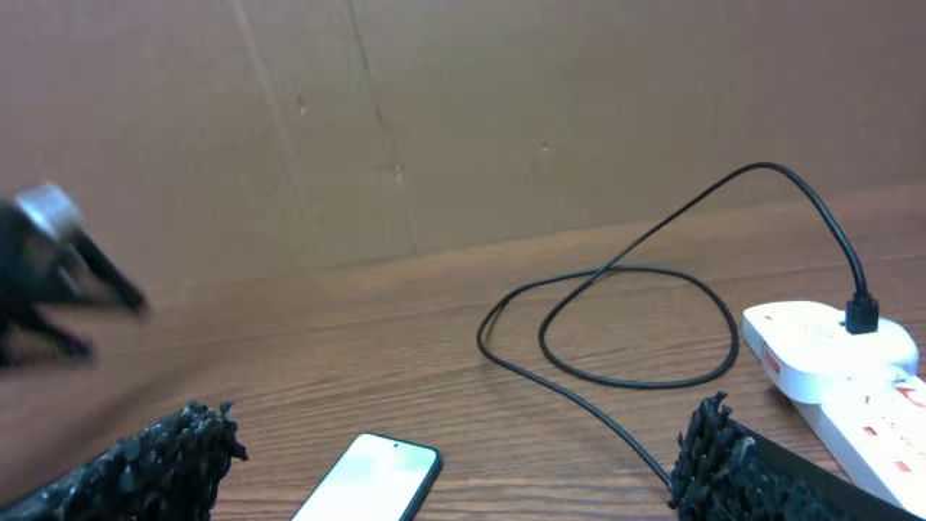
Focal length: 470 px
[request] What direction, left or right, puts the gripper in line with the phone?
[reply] left
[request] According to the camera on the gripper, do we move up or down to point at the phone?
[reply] down
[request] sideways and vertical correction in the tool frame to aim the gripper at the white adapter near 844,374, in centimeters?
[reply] 21.3 cm to the right; 9.5 cm down
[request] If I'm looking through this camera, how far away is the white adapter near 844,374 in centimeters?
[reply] 25.8 cm
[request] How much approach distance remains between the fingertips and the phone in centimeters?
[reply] 14.9 cm
